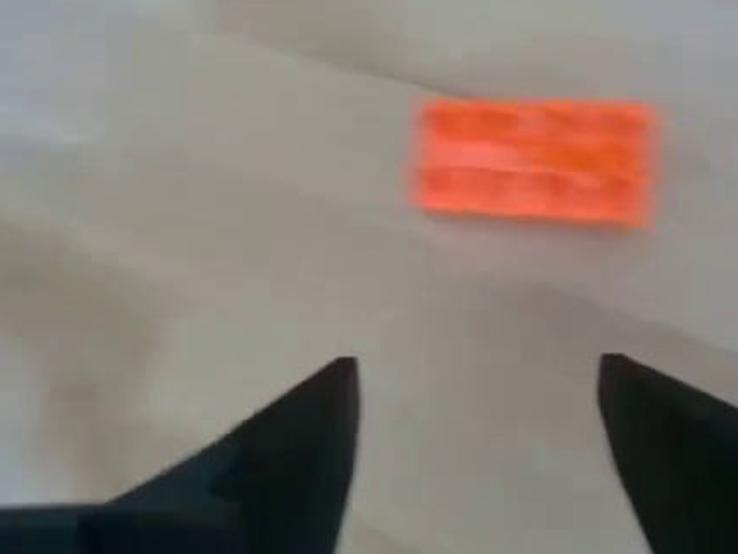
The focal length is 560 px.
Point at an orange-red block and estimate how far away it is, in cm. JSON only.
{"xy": [534, 160], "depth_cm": 15.4}
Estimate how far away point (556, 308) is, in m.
0.161
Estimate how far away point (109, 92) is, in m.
0.203
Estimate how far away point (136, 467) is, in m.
0.199
